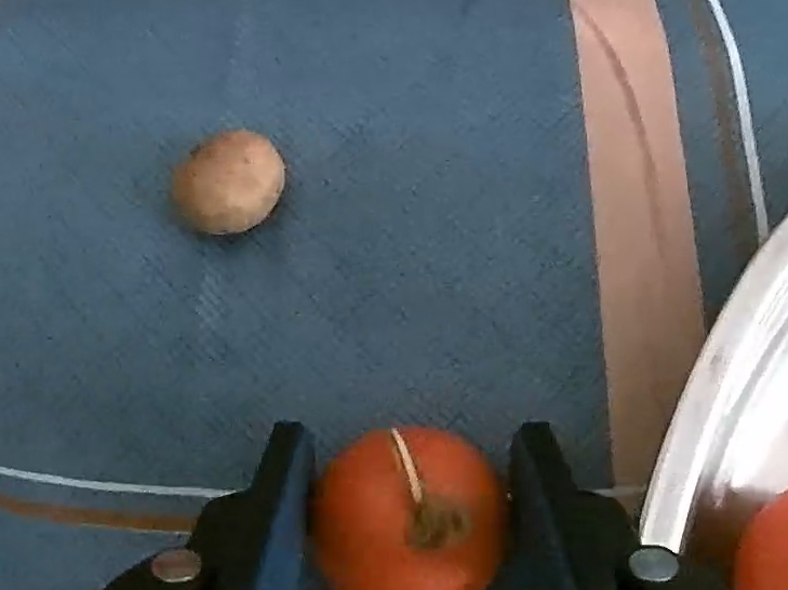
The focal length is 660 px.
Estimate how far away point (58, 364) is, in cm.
13.9
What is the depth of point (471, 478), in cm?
10.8
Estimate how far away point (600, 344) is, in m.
0.14
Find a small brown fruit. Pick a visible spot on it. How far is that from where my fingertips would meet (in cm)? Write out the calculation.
Where the fingertips would meet: pixel (411, 452), depth ≈ 12.9 cm
Small brown fruit: pixel (231, 179), depth ≈ 13.8 cm
Ahead = object depth − fingertip depth = 13.8 − 12.9 = 0.9 cm
Right of the fingertips ≈ -3.8 cm
Down from the fingertips ≈ -5.6 cm
Straight-line distance = √(ahead² + right² + down²) = √(0.9² + (-3.8)² + (-5.6)²) = 6.8 cm
